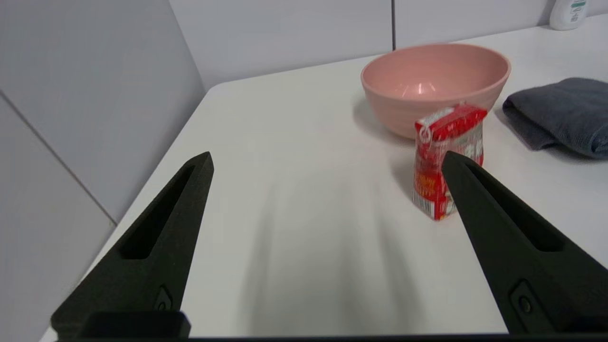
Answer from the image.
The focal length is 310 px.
The distance from the camera to point 362,50 comes out to 59.4cm.
Point 189,131 and point 112,117 sit about 13.0cm from each other.
The z-distance from the camera to point 112,117 is 38.0cm.
The distance from the camera to point 189,131 is 50.0cm.
Taking point 580,173 as the reference, point 273,76 is farther away by 34.1cm.
Point 580,173 and point 566,127 are 4.3cm apart.
The picture puts point 550,161 at a depth of 29.1cm.
